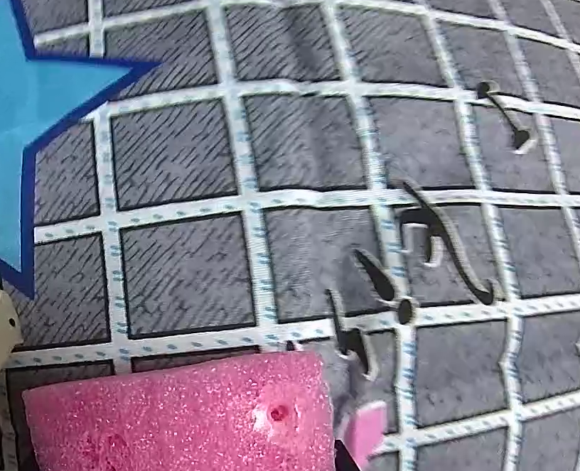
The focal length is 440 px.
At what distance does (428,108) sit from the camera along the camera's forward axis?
0.148m

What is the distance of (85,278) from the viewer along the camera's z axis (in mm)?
119

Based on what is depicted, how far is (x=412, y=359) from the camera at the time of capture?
12.8cm

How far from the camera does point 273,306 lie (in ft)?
0.410

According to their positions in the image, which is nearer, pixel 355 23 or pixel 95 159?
pixel 95 159

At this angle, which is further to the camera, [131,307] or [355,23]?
[355,23]

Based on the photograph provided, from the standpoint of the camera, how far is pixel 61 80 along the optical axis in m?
0.131

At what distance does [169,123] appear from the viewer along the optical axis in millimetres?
132

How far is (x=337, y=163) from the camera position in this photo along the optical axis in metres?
0.137

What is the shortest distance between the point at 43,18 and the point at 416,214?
151mm

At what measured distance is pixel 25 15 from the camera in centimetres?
13.5

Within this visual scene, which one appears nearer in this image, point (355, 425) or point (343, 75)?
point (355, 425)

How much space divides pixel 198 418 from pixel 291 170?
3.17 inches

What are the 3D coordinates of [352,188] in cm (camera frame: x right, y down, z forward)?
(2.0, -1.5, 13.6)

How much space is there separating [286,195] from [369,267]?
3.3cm

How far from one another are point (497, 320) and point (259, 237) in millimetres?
84

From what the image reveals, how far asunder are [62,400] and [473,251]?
12.9cm

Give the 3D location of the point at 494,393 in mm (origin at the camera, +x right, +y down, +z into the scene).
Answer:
(72, 48, 131)

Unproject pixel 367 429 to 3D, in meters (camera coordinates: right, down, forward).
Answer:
(0.025, 0.057, 0.122)

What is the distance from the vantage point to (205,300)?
0.122 m

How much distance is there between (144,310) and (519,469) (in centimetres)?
14.2
